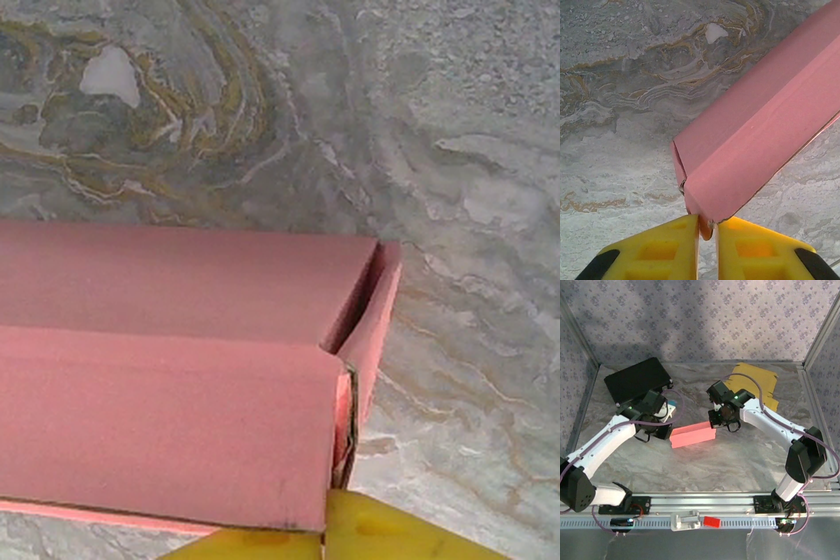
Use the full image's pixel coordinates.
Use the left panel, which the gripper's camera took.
Operator: which is deeper the box seen at x=45, y=376 or the spot at x=17, y=11
Robot: spot at x=17, y=11
Operator: camera to the spot at x=440, y=139 distance pls
Report lengths in cm. Digits only.
Robot: 21.3
Operator: Tell me which of the spot at x=553, y=225 and the spot at x=174, y=493 sits nearer to the lens.
Robot: spot at x=174, y=493
Operator: Tell me the distance from the viewpoint to the spot at x=297, y=188. Report lengths in cm. Digits only.
Robot: 22.4
Operator: distance from camera to the spot at x=528, y=168? Report lengths in cm. Digits only.
Robot: 20.8
Operator: Let me know the depth of the spot at x=465, y=450. Report lengths in cm. Digits only.
Robot: 22.6
Operator: What is the true 3D distance from the spot at x=174, y=493 to the box seen at x=45, y=376? Report lengths in cm. Digits only.
Robot: 2.7
